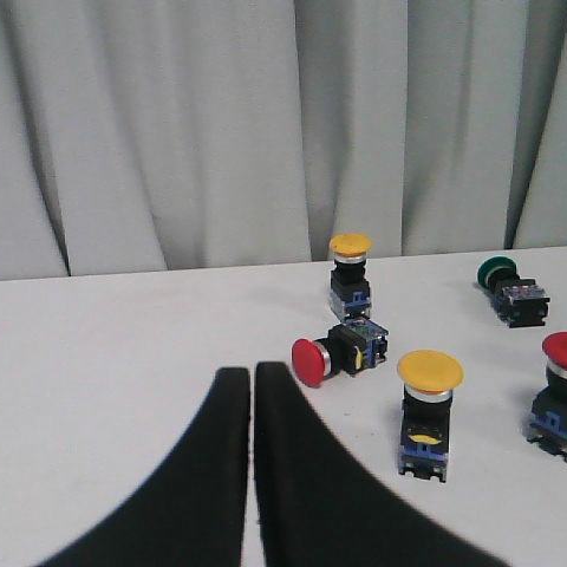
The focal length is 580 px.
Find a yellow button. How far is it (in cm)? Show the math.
Position in the image: (428, 371)
Edges: (398, 370), (462, 370)
Size in pixels = 462 - 398 = 64 px
Physical size ~ 3.6 cm
Depth = focal length * physical size / size in pixels = 580 * 3.6 / 64 = 32.6 cm
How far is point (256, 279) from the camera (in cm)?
63.9
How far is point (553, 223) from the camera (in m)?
0.663
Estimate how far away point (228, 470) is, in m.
0.077
